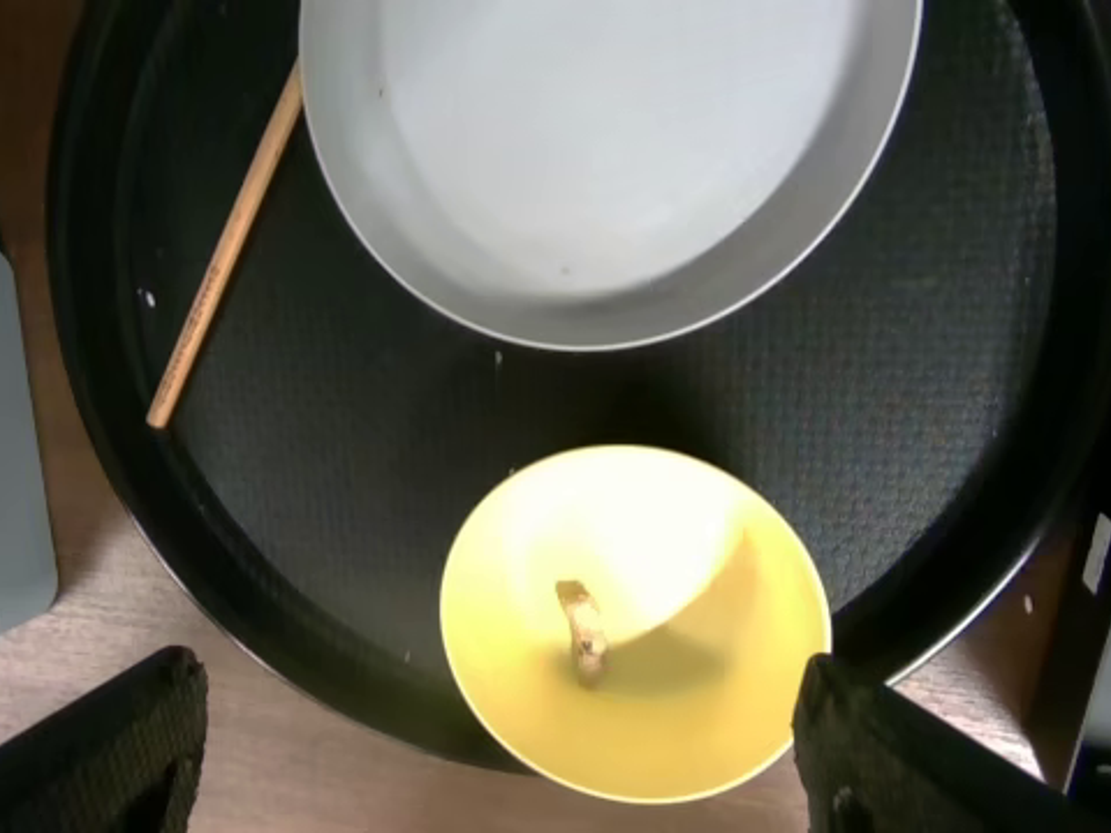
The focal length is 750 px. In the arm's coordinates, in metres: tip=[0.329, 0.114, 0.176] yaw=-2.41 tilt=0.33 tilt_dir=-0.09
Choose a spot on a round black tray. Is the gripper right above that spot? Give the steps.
Round black tray: at (896, 392)
Where the gripper would land: (615, 421)
Gap right in the picture ≈ 0.092 m
Gap up in the picture ≈ 0.016 m
Picture right, in the arm's axes = (cos(yaw), sin(yaw)) = (cos(-2.41), sin(-2.41)) = (-0.744, -0.668)
Picture up, in the arm's axes = (-sin(yaw), cos(yaw)) = (0.668, -0.744)
Move = gap right * picture right + gap up * picture up = 0.092 * (-0.744, -0.668) + 0.016 * (0.668, -0.744) = (-0.058, -0.073) m
Goal = tip + move = (0.329, 0.114) + (-0.058, -0.073) = (0.271, 0.041) m
Length of the move = sqrt((-0.058)^2 + (-0.073)^2) = 0.093 m
Lined up (within 0.02 m)? 0.093 >= 0.02, so no
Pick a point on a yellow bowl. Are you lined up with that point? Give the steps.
Yellow bowl: at (623, 519)
Where the gripper would land: (615, 421)
Gap right in the picture ≈ 0.005 m
Gap up in the picture ≈ -0.034 m
Picture right, in the arm's axes = (cos(yaw), sin(yaw)) = (cos(-2.41), sin(-2.41)) = (-0.744, -0.668)
Picture up, in the arm's axes = (-sin(yaw), cos(yaw)) = (0.668, -0.744)
Move = gap right * picture right + gap up * picture up = 0.005 * (-0.744, -0.668) + (-0.034) * (0.668, -0.744) = (-0.026, 0.022) m
Goal = tip + move = (0.329, 0.114) + (-0.026, 0.022) = (0.303, 0.136) m
Length of the move = sqrt((-0.026)^2 + 0.022^2) = 0.034 m
Lined up (within 0.02 m)? 0.034 >= 0.02, so no
